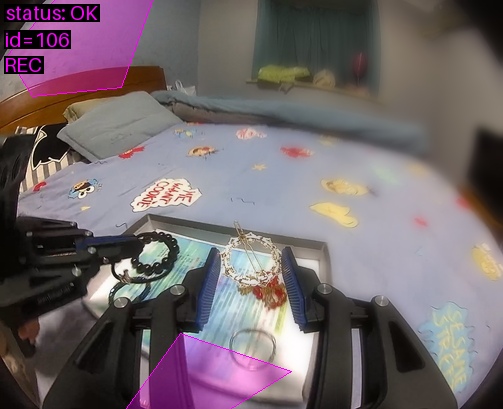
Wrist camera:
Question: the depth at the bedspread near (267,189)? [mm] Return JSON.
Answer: {"answer_mm": 435}

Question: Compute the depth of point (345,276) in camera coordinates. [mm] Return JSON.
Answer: {"answer_mm": 225}

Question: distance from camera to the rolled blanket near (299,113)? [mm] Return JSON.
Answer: {"answer_mm": 974}

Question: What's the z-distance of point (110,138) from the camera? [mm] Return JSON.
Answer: {"answer_mm": 657}

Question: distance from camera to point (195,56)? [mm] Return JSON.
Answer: {"answer_mm": 1800}

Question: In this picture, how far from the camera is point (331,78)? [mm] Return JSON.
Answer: {"answer_mm": 1778}

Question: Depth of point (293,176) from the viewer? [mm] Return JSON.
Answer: {"answer_mm": 494}

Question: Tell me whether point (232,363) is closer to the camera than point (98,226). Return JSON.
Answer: {"answer": true}

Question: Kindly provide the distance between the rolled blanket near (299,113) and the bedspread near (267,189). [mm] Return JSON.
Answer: {"answer_mm": 761}

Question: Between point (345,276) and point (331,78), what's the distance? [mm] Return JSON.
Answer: {"answer_mm": 2381}

